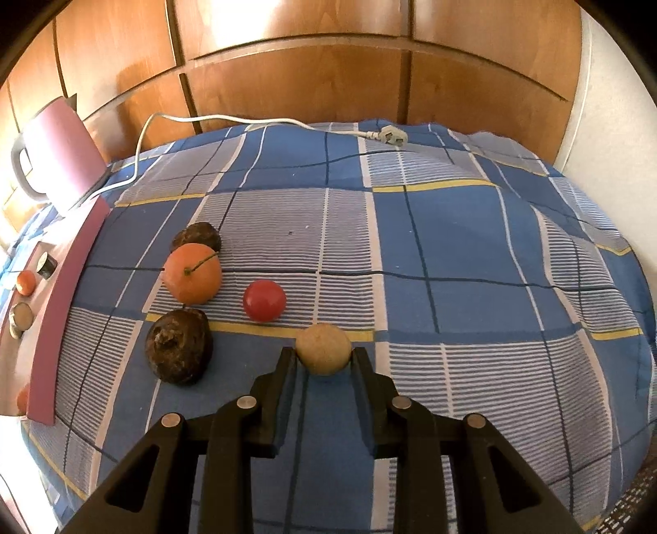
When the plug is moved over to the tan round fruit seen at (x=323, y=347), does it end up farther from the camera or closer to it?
closer
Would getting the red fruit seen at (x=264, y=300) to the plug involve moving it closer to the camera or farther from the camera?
farther
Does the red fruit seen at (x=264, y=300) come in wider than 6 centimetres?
Nope
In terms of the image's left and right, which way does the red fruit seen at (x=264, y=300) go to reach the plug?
right
